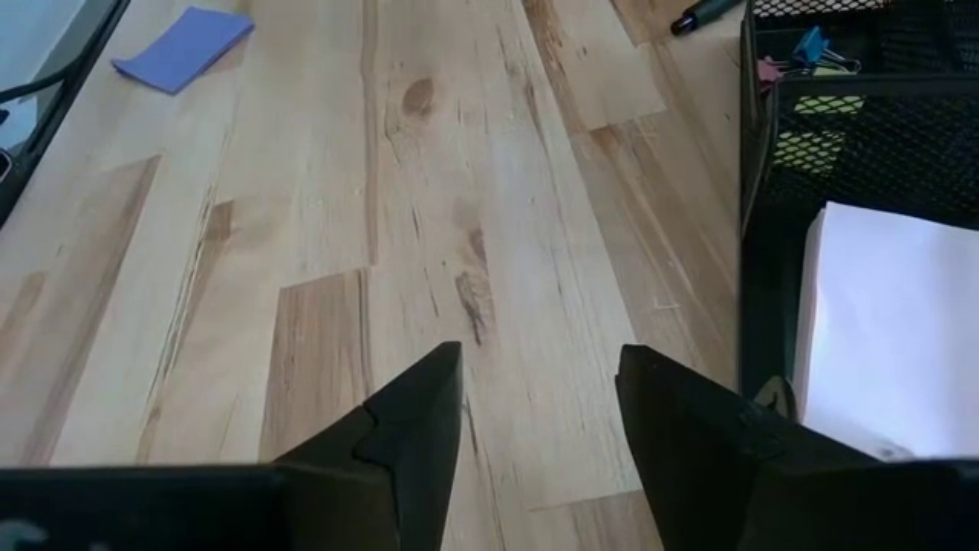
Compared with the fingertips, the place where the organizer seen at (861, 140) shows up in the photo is higher.
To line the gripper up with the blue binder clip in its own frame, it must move 0.072 meters up.
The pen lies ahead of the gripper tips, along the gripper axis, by 0.167 meters.
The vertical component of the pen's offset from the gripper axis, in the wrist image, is 0.085 meters up.
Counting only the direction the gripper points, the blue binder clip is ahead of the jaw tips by 0.126 meters.
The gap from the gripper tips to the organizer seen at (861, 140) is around 0.108 meters.
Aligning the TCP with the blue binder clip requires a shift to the right.
